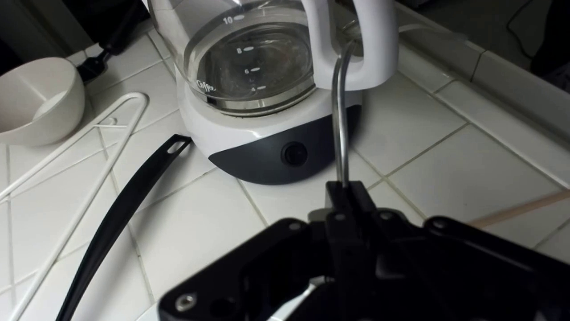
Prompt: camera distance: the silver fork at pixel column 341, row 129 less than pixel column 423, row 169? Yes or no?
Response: yes

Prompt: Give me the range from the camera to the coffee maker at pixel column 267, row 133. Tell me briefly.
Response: Roughly 287 mm.

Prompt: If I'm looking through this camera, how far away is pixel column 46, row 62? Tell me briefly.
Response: Roughly 403 mm.

